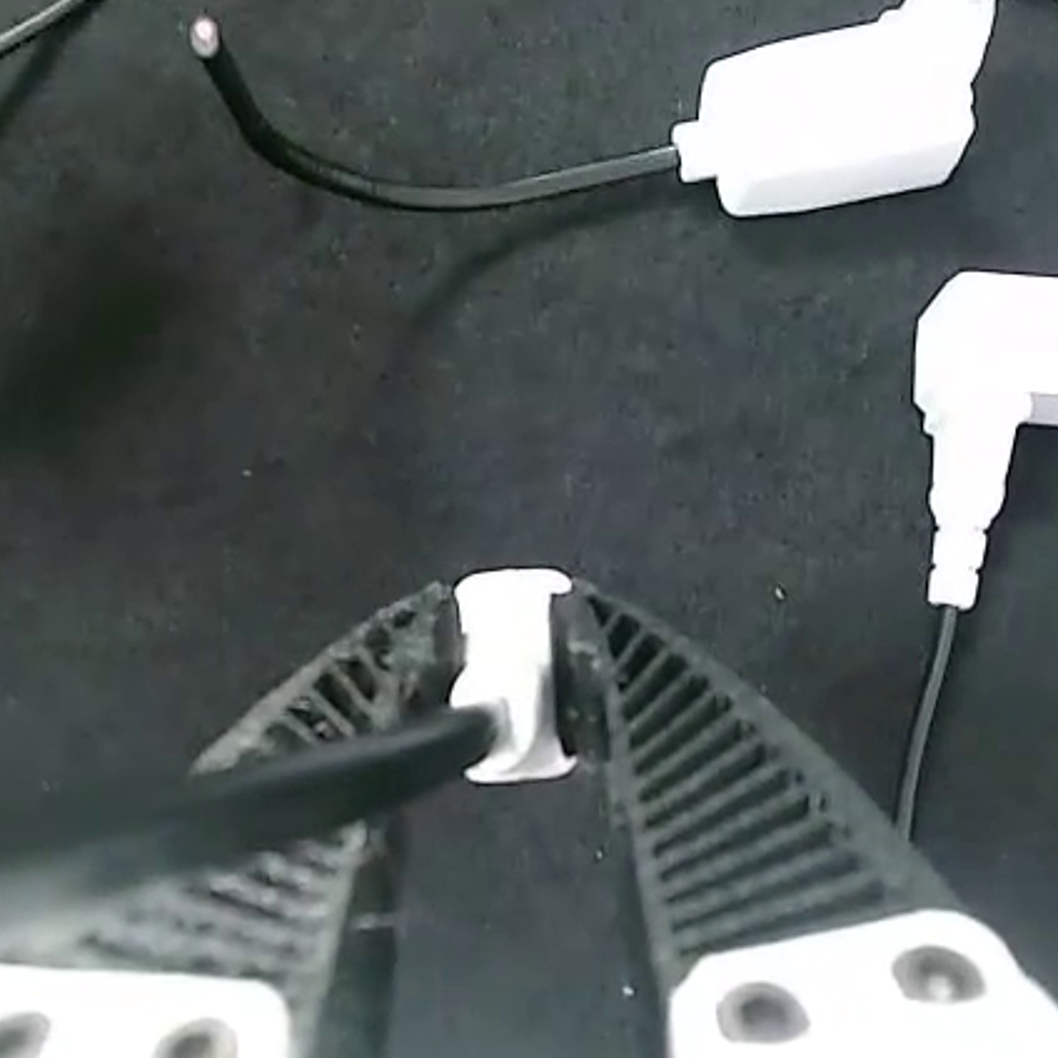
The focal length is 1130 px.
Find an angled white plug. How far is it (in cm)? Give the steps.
Location: (857, 113)
Endpoints: (841, 30), (931, 185)
Size in the image = sqrt((931 - 841)^2 + (185 - 30)^2) = 179 px
Real size: about 3.5 cm
Depth = focal length * real size / size in the image = 1130 * 3.5 / 179 = 22.1 cm
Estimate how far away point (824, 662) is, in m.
0.205
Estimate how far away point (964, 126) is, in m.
0.215
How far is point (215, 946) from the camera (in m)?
0.080
